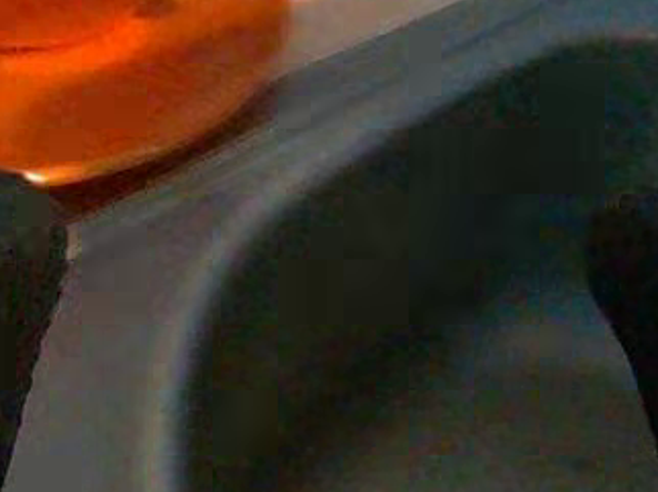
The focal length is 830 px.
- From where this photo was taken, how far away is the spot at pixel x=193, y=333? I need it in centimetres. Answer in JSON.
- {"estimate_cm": 17}
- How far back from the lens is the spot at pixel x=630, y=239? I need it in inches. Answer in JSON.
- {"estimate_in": 4}
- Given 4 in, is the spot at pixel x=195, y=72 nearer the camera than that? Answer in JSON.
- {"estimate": false}
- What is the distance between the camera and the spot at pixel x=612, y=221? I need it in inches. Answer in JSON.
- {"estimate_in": 4}
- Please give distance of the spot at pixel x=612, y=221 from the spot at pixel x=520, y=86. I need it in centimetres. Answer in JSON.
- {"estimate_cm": 21}
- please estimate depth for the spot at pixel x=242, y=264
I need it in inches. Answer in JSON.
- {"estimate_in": 7}
